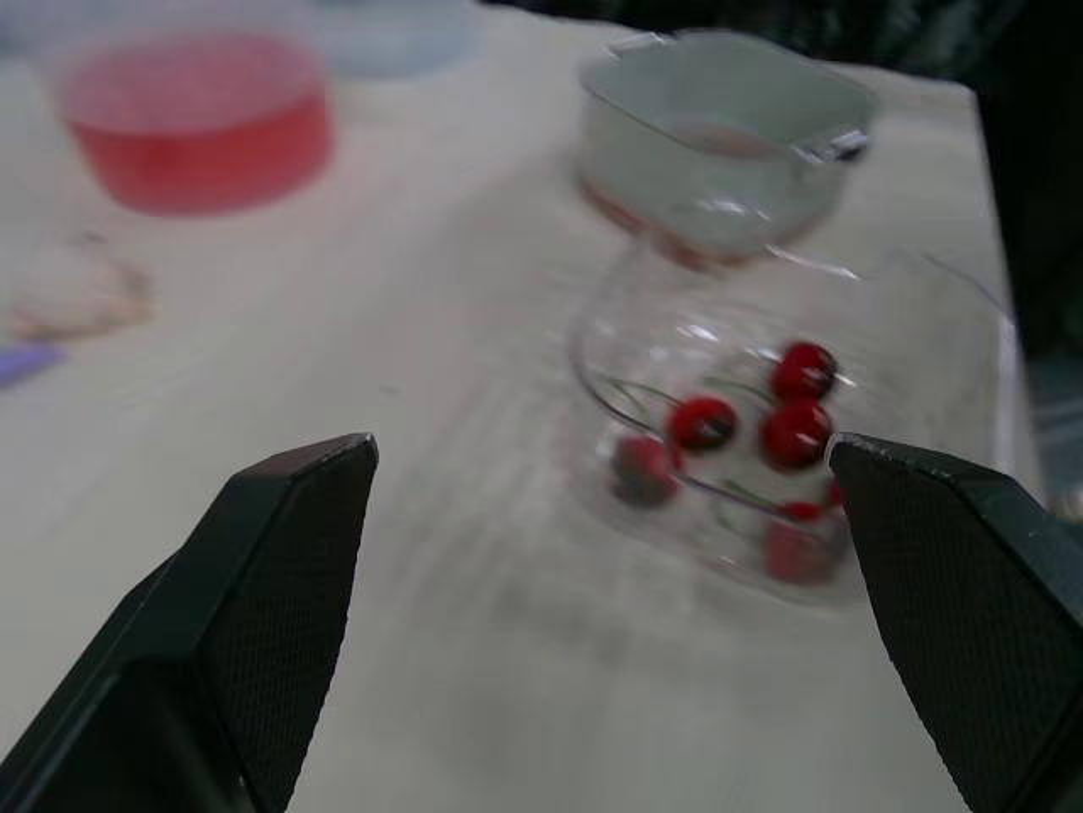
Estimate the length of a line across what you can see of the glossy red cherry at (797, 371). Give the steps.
Real span ≈ 2.9 cm
Edges: (774, 371), (836, 371)
Apparent span = 836 - 774 = 62 px
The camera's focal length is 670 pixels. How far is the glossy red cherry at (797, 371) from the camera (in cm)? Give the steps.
Depth = focal length · real span / apparent span = 670 · 2.9 / 62 = 31.3 cm
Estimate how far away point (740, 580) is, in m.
0.262
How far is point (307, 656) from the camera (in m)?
0.073
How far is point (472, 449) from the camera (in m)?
0.301
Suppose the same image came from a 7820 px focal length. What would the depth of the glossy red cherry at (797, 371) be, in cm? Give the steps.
Depth = focal length · real span / apparent span = 7820 · 2.9 / 62 = 365.8 cm
